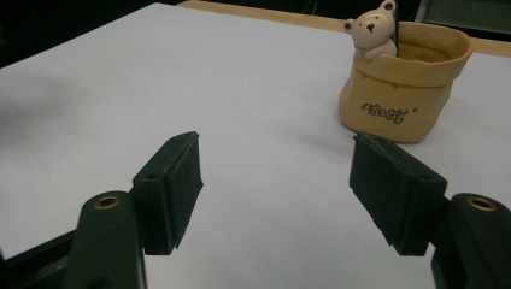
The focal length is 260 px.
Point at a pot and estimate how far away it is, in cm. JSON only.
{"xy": [403, 90], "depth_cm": 18.9}
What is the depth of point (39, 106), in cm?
33.4
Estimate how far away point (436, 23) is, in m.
1.375
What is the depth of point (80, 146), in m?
0.271
